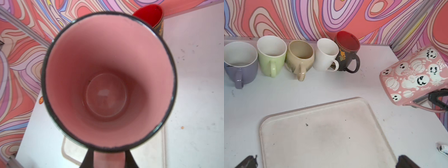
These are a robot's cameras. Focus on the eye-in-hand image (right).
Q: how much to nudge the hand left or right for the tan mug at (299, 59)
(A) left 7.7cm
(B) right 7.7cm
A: A
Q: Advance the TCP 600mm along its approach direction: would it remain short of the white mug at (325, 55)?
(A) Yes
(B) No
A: B
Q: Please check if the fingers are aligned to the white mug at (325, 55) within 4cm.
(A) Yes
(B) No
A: B
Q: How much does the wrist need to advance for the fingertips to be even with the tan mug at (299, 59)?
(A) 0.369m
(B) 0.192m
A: A
